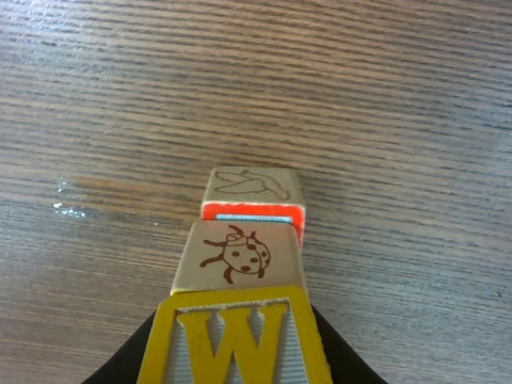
Answer down or up: on screen, which way is the ladybug drawing at [244, 255] from the bird cube at [252, 192]? down
Moving 0.042 m along the pointing direction, do the gripper's fingertips undershoot the bird cube at [252, 192]? no
